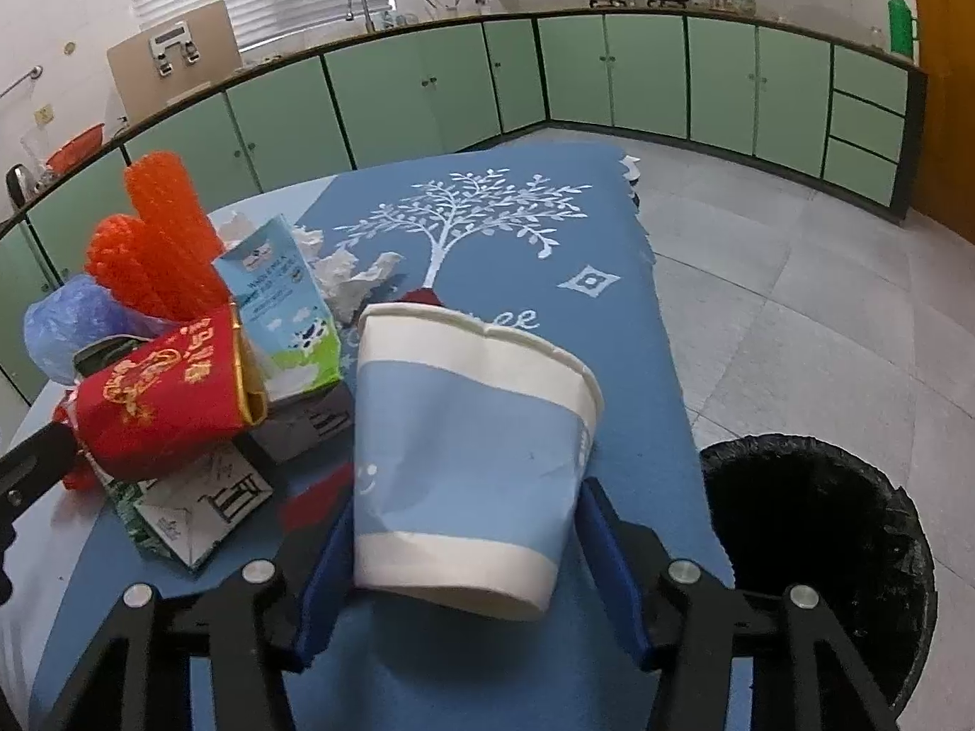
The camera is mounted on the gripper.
To pick up the blue-and-white paper cup near (x=471, y=456), how wide is it across, in m? Answer in JSON.
Answer: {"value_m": 0.057}
I want to know how far the counter near (x=446, y=26) is from the black-lined bin near (x=818, y=548). (in m) Answer in JSON.
Answer: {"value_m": 2.312}
Tell me which of the black-lined bin near (x=818, y=548) and the counter near (x=446, y=26) sits nearer to the lens. Answer in JSON.
Answer: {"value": "black-lined bin"}
Say the depth of the blue-and-white paper cup near (x=471, y=456). (in m) Answer in JSON.
Answer: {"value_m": 0.101}
